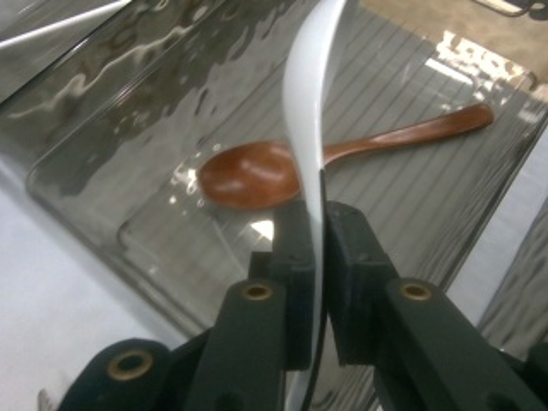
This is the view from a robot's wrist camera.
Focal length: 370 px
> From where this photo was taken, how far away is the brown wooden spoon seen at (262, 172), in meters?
About 0.206 m.
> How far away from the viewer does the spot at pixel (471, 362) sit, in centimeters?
About 5.1 cm.
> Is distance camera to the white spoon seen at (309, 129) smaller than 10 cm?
Yes.
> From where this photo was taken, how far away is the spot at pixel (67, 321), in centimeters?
About 20.3 cm.
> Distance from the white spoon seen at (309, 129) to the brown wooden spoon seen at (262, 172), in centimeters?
About 12.5 cm.
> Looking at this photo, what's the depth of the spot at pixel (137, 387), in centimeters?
About 5.2 cm.
